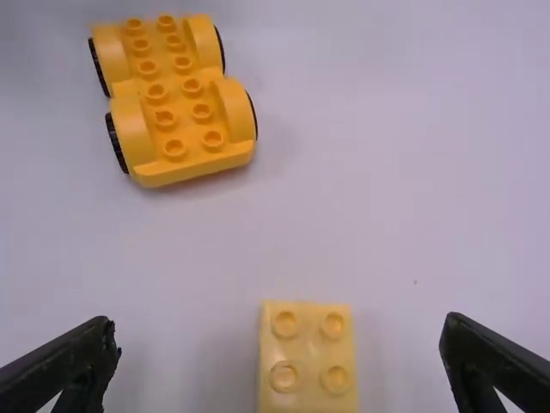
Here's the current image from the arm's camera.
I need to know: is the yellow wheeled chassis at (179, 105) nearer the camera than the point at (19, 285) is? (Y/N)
N
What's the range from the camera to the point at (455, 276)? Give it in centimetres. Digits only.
15.4
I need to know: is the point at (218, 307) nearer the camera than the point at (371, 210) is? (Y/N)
Y
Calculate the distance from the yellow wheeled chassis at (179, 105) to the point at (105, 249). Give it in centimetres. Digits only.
7.0
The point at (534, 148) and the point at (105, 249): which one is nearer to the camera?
point at (105, 249)
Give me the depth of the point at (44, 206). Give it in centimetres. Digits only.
14.2
